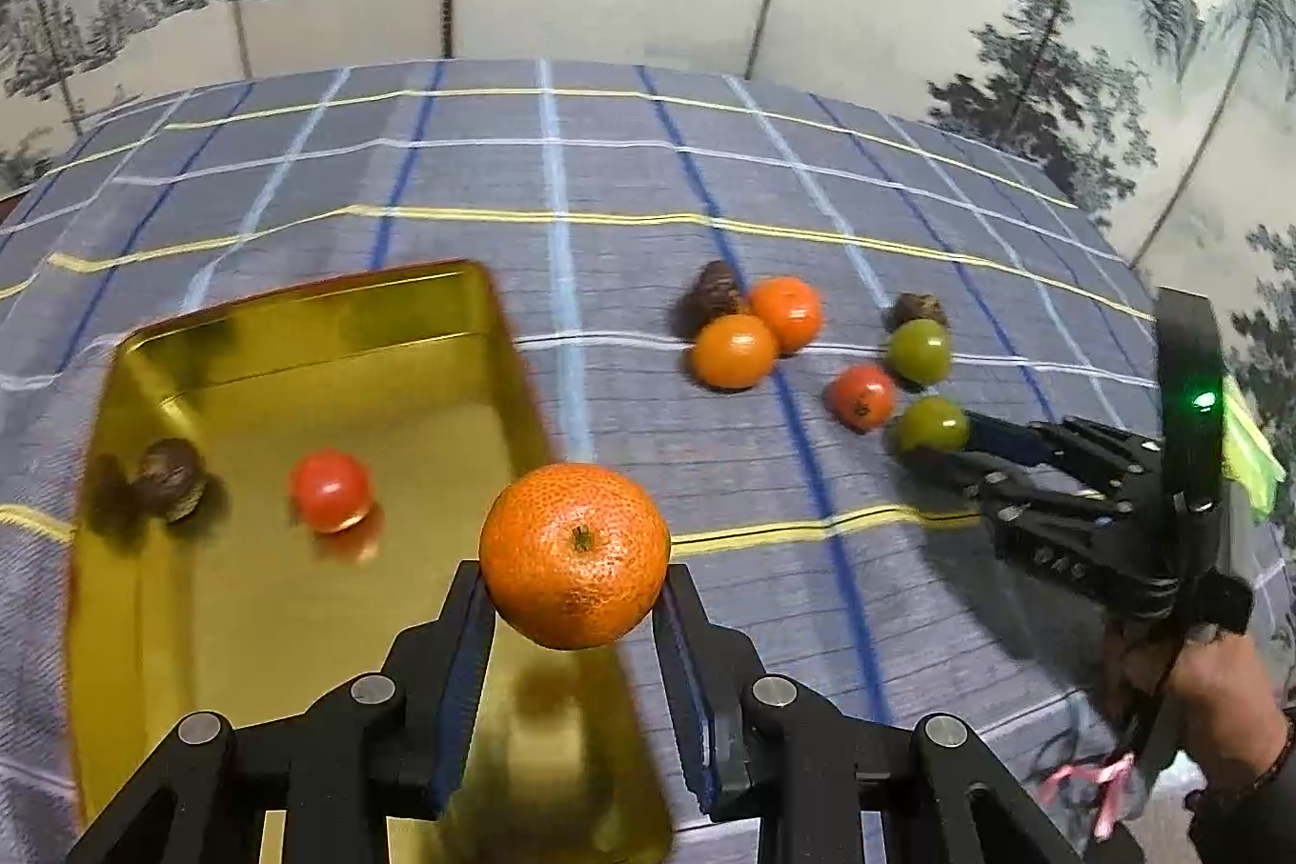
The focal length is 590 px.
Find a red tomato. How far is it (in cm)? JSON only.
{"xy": [329, 488], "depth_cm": 19.8}
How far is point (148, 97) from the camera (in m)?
0.87
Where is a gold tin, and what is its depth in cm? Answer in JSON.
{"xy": [234, 639], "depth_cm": 18.4}
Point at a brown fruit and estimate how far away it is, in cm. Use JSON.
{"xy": [172, 480], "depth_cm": 19.6}
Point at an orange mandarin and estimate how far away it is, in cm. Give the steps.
Position in the image: (573, 554)
Opposite edges: (483, 527), (662, 587)
Apparent size = sqrt((662 - 483)^2 + (587 - 527)^2) = 189 px
Real size: about 3.5 cm
Depth = focal length * real size / apparent size = 590 * 3.5 / 189 = 10.9 cm
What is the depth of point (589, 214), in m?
0.35
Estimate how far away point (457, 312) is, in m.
0.26
